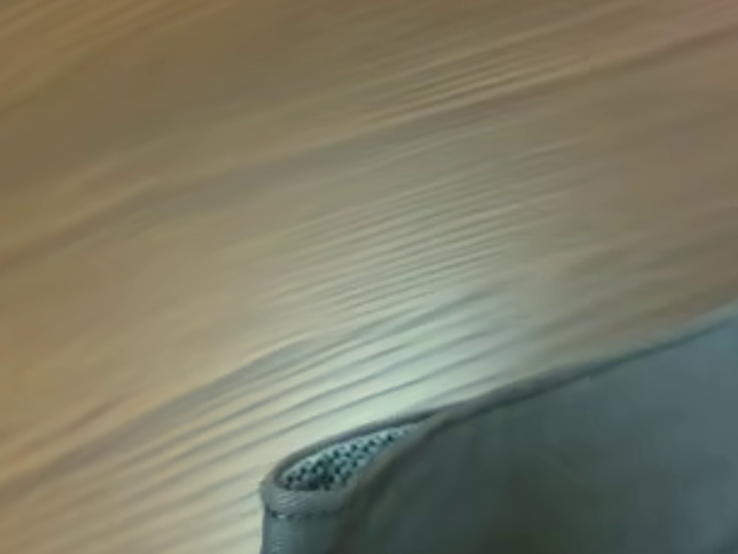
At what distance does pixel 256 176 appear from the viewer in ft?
1.317

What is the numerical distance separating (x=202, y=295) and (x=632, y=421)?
207 mm

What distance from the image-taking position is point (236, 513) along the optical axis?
35.8cm

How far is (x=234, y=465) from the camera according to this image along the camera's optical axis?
364mm

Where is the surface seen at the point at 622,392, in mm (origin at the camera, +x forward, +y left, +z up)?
(362, -111, -52)

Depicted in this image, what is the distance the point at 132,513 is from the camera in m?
0.361

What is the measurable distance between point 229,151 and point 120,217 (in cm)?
6.6

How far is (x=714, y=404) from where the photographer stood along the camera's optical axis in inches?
14.08

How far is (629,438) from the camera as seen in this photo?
1.169ft

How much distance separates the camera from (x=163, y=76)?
0.421 m

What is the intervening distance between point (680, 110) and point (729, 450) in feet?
0.516

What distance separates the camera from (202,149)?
408 millimetres

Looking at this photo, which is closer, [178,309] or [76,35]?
[178,309]

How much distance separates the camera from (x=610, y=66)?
0.401 metres

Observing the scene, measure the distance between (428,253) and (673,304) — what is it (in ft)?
0.363

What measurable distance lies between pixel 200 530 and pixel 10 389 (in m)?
0.123

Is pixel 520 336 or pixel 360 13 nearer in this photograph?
pixel 520 336

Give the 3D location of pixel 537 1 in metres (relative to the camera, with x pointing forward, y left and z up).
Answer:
(0.414, -0.082, 0.136)

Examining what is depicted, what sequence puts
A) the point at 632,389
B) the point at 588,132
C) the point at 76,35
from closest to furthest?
1. the point at 632,389
2. the point at 588,132
3. the point at 76,35

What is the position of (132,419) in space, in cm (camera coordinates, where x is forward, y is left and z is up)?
(37.3, 11.7, -7.0)

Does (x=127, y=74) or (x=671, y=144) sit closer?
(x=671, y=144)

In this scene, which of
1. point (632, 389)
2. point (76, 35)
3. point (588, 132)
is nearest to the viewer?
point (632, 389)

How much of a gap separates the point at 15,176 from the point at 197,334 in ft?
0.458
